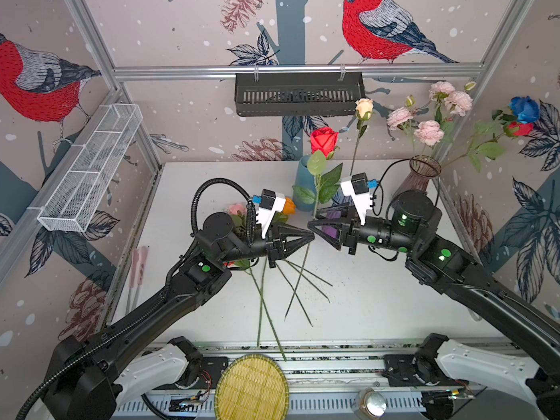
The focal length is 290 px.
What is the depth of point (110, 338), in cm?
43.0
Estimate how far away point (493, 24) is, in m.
0.880
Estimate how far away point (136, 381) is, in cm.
50.5
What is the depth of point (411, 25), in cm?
88.9
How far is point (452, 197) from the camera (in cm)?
117.4
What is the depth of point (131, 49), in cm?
93.1
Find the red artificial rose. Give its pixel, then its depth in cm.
(484, 143), 81.4 cm
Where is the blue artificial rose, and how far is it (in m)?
(525, 110), 0.729 m
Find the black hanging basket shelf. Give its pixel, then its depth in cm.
(286, 92), 110.3 cm
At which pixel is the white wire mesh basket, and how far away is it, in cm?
(71, 211), 70.4 cm
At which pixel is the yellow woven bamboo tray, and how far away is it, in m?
(252, 396), 0.704 m
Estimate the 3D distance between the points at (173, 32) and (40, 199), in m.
0.597
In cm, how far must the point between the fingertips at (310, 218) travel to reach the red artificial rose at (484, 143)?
57.7
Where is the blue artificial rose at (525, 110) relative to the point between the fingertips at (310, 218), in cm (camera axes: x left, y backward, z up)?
-55.0, -11.7, 26.0
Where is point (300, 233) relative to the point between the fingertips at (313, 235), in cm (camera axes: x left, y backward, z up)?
2.7, 1.4, 0.7
